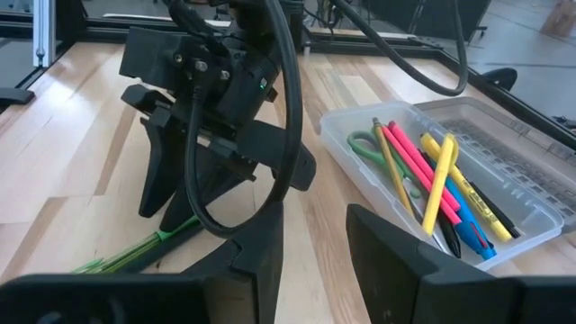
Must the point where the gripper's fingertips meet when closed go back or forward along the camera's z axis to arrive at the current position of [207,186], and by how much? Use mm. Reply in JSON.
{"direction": "forward", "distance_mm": 103}

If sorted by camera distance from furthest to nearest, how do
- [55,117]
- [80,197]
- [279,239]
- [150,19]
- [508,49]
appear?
1. [508,49]
2. [150,19]
3. [55,117]
4. [80,197]
5. [279,239]

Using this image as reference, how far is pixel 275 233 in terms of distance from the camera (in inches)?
3.21

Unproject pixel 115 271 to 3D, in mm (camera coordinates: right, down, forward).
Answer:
(-123, 76, 206)

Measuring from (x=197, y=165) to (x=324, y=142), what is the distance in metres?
0.174

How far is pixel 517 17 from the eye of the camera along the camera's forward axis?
412.5cm

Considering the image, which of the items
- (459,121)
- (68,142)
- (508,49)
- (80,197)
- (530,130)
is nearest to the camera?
(80,197)

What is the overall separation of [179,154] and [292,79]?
0.530 ft

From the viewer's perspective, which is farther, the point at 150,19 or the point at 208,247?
the point at 150,19

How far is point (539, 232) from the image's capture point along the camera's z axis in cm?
25.4

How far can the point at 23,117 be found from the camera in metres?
0.332

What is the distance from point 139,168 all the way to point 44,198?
0.254 ft

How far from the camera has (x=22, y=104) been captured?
350 millimetres

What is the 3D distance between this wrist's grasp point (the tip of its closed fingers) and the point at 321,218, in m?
0.164

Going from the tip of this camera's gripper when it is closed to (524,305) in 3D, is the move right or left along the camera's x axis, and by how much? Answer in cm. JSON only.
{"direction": "right", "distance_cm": 1.9}

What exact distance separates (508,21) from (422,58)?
4966 millimetres

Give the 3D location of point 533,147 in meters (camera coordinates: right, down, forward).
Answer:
(0.312, -0.023, 0.370)

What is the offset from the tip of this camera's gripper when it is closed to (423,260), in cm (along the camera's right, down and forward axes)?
(1.9, 0.2, -4.5)

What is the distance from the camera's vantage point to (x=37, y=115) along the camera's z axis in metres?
0.336

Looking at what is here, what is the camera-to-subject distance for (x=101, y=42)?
523mm

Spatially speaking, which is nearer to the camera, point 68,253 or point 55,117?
point 68,253

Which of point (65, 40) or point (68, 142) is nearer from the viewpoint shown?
point (68, 142)

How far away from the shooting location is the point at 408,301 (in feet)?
0.205

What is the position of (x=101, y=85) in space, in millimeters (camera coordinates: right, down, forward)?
(-262, -110, 405)

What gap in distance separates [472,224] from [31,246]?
35.7 cm

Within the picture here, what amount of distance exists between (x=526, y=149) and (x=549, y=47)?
5.253 m

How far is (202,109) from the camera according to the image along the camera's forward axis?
201 millimetres
